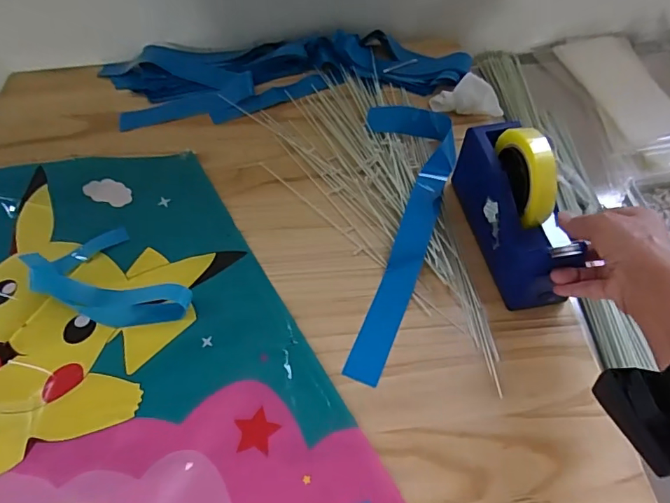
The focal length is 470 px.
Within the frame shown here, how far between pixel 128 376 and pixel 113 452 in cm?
7.4

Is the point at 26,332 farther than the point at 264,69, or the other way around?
the point at 264,69

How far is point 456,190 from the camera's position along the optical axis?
614mm

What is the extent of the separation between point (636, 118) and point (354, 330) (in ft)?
1.934

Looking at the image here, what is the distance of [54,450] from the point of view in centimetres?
45.5

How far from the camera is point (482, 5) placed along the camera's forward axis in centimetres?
83.7

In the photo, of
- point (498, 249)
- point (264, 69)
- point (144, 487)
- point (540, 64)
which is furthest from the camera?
point (540, 64)

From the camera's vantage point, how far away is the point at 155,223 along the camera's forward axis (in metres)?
0.608

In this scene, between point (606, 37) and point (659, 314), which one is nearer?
point (659, 314)

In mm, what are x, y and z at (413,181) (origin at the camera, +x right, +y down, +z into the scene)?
(102, -92, 616)

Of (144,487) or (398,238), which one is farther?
(398,238)

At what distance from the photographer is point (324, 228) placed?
597mm

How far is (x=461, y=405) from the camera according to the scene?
0.466 m

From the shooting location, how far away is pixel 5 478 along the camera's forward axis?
0.441m

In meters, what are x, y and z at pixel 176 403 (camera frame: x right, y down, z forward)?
(-0.161, 0.153, 0.478)

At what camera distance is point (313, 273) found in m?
0.558

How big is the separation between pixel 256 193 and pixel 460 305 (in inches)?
11.78

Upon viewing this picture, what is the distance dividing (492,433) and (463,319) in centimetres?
12.0

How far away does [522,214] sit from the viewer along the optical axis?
1.649 feet

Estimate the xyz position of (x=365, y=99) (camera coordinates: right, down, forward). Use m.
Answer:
(0.047, -0.231, 0.717)

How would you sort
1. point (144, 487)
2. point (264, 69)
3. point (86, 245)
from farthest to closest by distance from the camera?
1. point (264, 69)
2. point (86, 245)
3. point (144, 487)

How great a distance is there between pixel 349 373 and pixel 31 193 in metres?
0.496

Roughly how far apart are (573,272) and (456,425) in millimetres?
187
